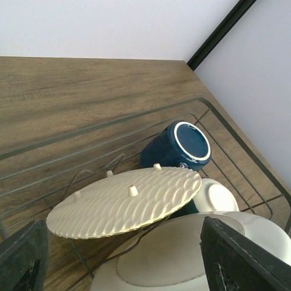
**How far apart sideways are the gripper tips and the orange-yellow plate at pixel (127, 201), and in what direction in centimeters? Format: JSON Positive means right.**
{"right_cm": 0.3}

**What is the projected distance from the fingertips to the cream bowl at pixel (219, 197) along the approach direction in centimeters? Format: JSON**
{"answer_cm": 21.9}

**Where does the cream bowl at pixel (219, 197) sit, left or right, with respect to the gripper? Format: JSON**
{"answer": "right"}

